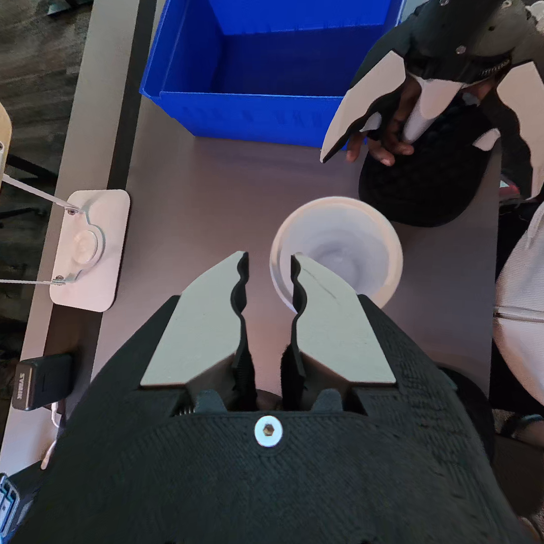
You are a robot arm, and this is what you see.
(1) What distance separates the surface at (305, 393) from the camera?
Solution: 0.295 m
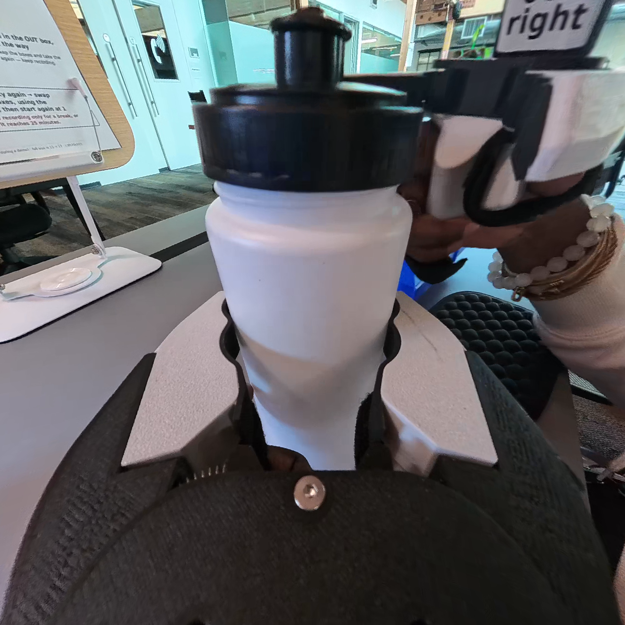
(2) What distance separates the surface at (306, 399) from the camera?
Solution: 0.105 m
